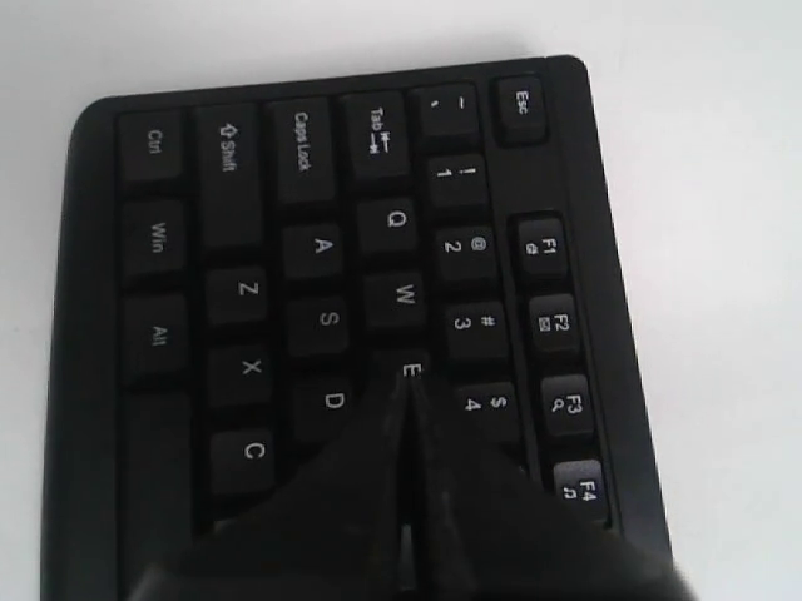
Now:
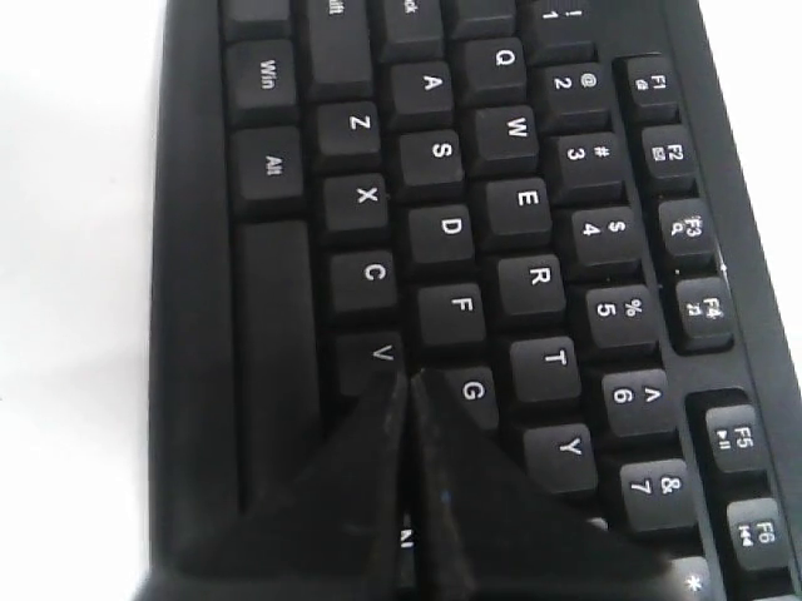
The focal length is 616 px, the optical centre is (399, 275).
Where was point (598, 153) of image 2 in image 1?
[484, 321]
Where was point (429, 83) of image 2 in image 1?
[319, 246]
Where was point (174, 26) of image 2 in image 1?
[72, 181]
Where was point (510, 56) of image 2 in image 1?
[402, 218]
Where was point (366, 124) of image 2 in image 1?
[254, 290]
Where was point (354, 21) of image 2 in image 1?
[246, 181]
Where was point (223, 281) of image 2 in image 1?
[108, 454]
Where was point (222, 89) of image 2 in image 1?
[115, 250]
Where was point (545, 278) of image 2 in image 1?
hidden
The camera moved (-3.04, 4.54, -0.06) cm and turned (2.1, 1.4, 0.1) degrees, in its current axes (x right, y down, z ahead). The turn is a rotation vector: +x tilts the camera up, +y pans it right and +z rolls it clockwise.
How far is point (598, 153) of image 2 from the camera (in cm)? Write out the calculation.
In image 1: (484, 321)
Lens distortion: small
Corrected for the turn = (484, 321) rotated by (-2.1, -1.4, -0.1) degrees = (469, 343)
Disparity in y = 343 − 153 = 190 px
Pixels from centre = 343 − 275 = 68 px
Depth = (focal length × move down − pixels from centre × move ahead) / disparity = (616 × 4.54 − 68 × (-0.06)) / 190 = (2796.64 − (-4.08)) / 190 = 2800.72 / 190 = 14.7 cm
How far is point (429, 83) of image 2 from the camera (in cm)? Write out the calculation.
In image 1: (319, 246)
Lens distortion: small
Corrected for the turn = (319, 246) rotated by (-2.1, -1.4, -0.1) degrees = (304, 269)
Disparity in y = 269 − 83 = 186 px
Pixels from centre = 269 − 275 = -6 px
Depth = (focal length × move down − pixels from centre × move ahead) / disparity = (616 × 4.54 − (-6) × (-0.06)) / 186 = (2796.64 − 0.36) / 186 = 2796.28 / 186 = 15.0 cm
